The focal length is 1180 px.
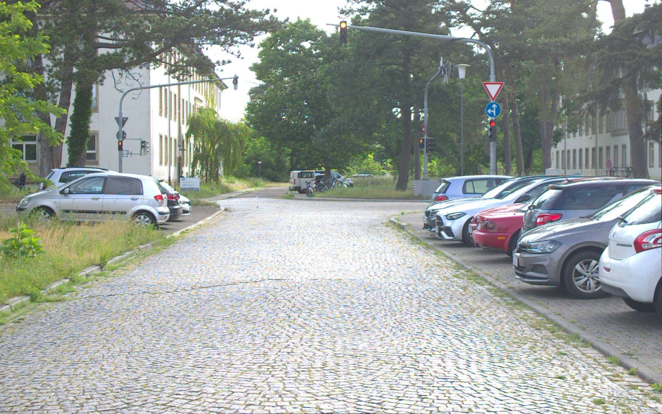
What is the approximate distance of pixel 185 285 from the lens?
52.9ft

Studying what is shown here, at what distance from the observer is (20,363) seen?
9745mm

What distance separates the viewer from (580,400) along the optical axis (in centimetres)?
824

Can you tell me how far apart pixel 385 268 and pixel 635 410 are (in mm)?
10773

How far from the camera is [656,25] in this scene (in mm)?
30404

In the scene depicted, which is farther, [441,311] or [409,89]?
[409,89]

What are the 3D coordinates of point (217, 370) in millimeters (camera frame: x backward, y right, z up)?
(-9005, -850, -1269)

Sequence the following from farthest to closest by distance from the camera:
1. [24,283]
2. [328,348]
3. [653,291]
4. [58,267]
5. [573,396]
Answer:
1. [58,267]
2. [24,283]
3. [653,291]
4. [328,348]
5. [573,396]

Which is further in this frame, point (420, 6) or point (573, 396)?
point (420, 6)

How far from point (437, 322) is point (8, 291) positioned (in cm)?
503

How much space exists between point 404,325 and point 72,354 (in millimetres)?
3473

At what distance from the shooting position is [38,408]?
25.3ft

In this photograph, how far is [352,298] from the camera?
14.2 m

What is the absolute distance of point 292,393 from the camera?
26.9 feet

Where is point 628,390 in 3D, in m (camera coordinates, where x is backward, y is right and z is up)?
(-9.00, 2.28, -1.42)

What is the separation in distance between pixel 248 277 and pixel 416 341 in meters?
6.62

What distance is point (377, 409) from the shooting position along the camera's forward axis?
7696mm

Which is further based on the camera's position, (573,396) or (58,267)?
(58,267)

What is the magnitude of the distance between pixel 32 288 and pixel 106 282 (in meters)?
2.55

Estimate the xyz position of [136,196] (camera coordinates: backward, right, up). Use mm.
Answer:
(-29431, -4782, 148)

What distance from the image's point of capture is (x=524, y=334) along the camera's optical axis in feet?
38.7

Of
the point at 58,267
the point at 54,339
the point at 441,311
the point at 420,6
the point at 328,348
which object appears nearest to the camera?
the point at 328,348

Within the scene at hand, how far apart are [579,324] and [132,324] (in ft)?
15.3
